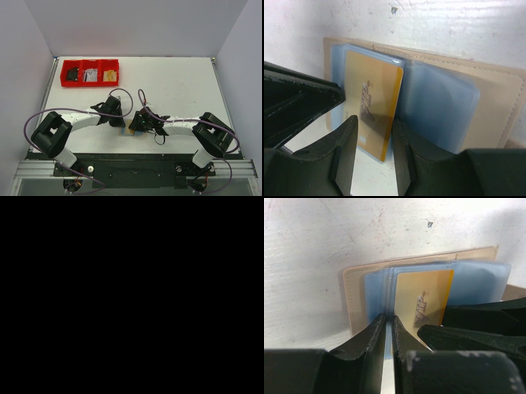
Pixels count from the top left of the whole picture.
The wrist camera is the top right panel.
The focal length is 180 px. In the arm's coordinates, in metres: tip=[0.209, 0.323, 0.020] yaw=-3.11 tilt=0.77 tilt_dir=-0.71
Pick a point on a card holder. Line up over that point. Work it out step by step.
Card holder: pixel (508, 102)
Where the gripper would land: (375, 118)
Error right in the picture ≈ 0.086 m
Error up in the picture ≈ 0.033 m
Picture right, in the arm's axes = (cos(yaw), sin(yaw)) = (cos(-3.11), sin(-3.11)) = (-1.000, -0.032)
Picture up, in the arm's axes = (-sin(yaw), cos(yaw)) = (0.032, -1.000)
Move = error right * picture right + error up * picture up = 0.086 * (-1.000, -0.032) + 0.033 * (0.032, -1.000) = (-0.085, -0.036) m
Target = tip + move = (0.209, 0.323) + (-0.085, -0.036) = (0.124, 0.287) m
Distance to move = sqrt((-0.085)^2 + (-0.036)^2) = 0.092 m
Lined up before moving (within 0.02 m)? 0.092 >= 0.02, so no
